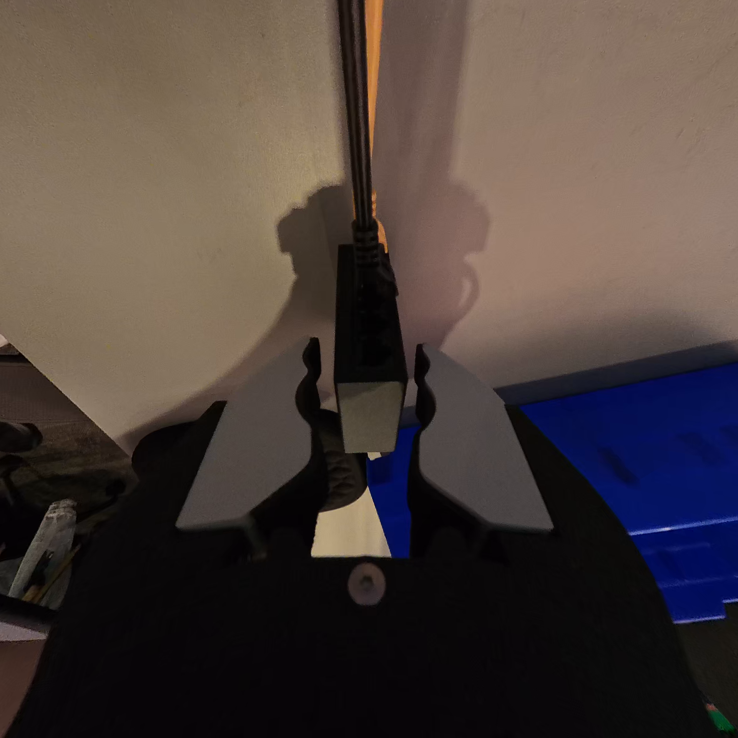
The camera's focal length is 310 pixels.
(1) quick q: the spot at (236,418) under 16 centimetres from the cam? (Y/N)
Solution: Y
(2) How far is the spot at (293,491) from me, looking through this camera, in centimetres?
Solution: 6.7 centimetres
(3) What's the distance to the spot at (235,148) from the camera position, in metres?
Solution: 0.133 metres
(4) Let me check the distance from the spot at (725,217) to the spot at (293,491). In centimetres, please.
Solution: 24.4 centimetres
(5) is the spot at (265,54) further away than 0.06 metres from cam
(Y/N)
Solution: Y
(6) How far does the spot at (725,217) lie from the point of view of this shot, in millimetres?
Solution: 160 millimetres
